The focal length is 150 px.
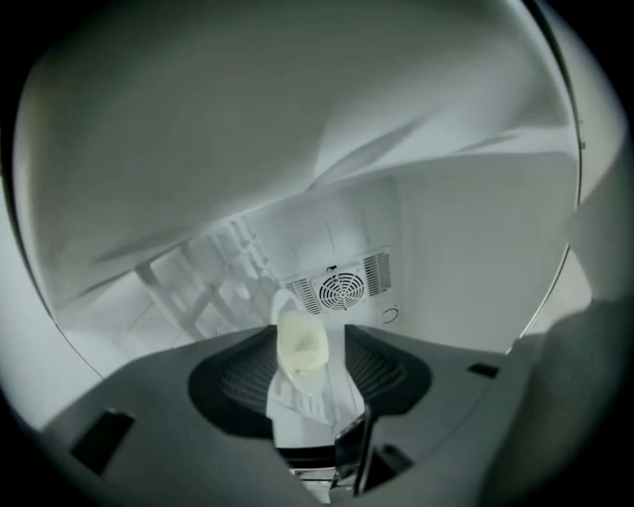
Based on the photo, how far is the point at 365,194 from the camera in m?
0.201

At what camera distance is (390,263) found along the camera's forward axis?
0.824 ft

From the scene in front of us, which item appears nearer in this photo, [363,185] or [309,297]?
[363,185]

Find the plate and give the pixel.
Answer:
[281,305]

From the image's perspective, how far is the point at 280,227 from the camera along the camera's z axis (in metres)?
0.209

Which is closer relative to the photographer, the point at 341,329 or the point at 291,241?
the point at 291,241

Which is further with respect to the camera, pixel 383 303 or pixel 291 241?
pixel 383 303

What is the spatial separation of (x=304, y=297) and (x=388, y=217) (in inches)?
7.71

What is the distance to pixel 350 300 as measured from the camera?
0.873ft

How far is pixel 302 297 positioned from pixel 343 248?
4.48 inches

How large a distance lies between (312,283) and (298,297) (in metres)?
0.040

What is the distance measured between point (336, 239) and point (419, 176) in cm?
14.3

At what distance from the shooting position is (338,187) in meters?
0.193

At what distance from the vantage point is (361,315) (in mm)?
295

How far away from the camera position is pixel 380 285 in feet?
0.880

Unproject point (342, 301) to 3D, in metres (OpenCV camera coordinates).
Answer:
(0.048, 0.088, 0.263)

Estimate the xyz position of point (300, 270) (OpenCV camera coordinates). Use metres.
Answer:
(-0.025, 0.028, 0.239)

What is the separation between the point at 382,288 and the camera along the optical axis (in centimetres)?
27.2
